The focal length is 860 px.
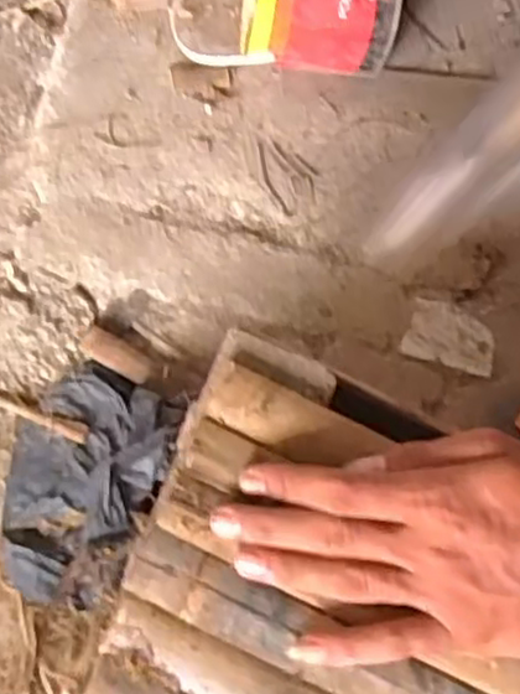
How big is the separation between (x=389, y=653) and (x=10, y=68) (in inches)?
33.35

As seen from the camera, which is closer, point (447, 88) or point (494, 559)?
point (494, 559)

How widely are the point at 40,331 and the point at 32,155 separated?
0.675 ft

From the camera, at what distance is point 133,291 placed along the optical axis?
91.1 cm

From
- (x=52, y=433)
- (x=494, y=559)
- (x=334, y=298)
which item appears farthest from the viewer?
(x=334, y=298)

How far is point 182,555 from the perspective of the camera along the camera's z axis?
399mm

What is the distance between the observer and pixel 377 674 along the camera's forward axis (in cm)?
40.0

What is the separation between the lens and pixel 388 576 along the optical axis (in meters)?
0.390

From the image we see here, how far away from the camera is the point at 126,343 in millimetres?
882

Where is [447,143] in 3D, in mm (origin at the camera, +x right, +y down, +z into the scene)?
(222, -242, 1021)

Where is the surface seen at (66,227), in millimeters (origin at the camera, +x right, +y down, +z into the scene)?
(-209, -129, 913)

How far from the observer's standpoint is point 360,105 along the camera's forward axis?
0.993 metres

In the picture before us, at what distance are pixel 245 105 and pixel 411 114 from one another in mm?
196

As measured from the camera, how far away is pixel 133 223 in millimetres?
927

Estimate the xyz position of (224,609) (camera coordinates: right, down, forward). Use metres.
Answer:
(-0.016, 0.113, 0.395)

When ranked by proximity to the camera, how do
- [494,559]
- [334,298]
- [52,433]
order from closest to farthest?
1. [494,559]
2. [52,433]
3. [334,298]

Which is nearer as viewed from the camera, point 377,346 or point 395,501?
point 395,501

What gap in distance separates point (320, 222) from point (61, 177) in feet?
0.959

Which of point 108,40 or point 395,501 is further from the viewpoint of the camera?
point 108,40

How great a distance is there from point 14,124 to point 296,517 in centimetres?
72.5

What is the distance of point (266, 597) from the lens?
0.404 m

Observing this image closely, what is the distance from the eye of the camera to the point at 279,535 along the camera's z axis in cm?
39.2
